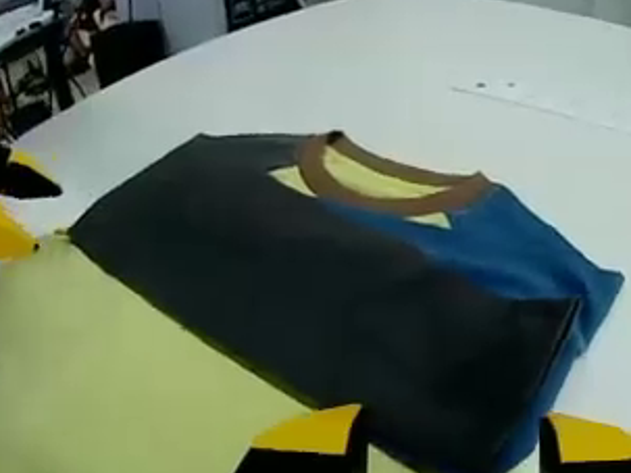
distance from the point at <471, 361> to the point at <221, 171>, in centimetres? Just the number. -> 22.7
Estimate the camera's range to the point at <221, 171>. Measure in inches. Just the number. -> 12.8
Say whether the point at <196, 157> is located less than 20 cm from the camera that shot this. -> Nope.
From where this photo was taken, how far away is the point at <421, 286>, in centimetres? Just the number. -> 21.2
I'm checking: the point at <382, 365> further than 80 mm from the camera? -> Yep.
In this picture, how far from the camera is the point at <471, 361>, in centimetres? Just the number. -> 17.3
